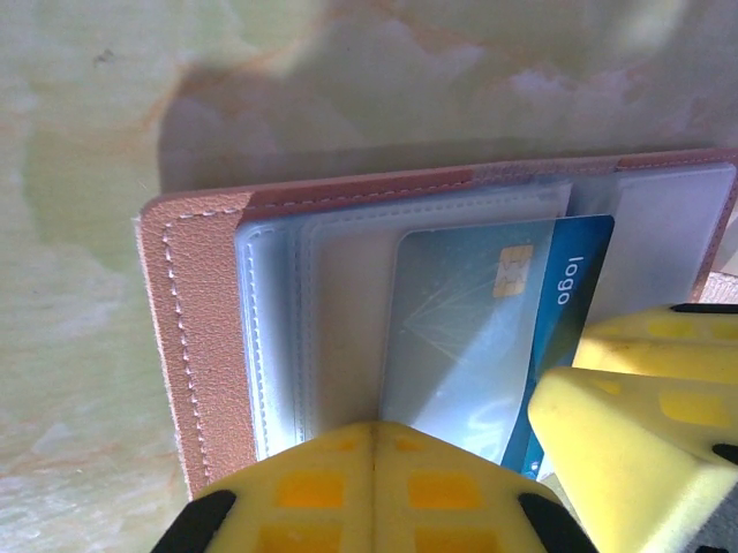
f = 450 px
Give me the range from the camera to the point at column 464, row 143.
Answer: 3.5 in
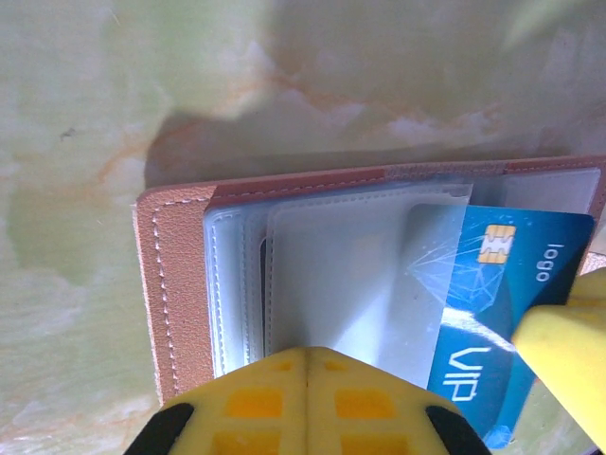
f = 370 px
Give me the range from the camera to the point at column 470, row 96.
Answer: 4.0 in
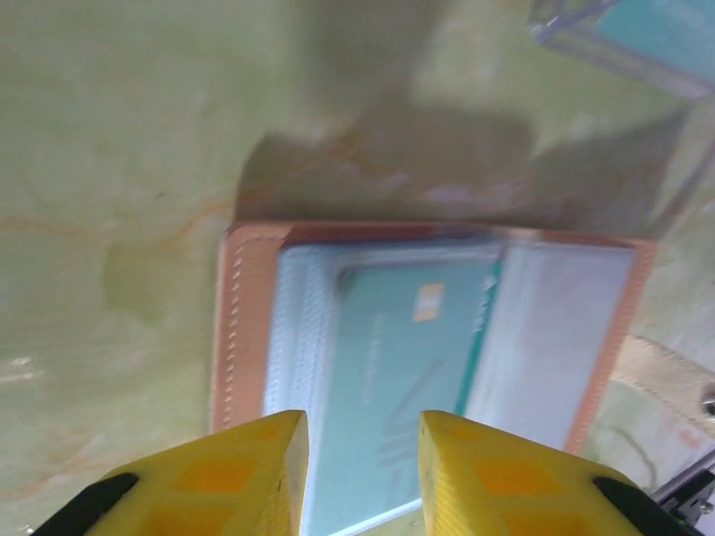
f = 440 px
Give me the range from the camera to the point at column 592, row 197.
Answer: 6.5 in
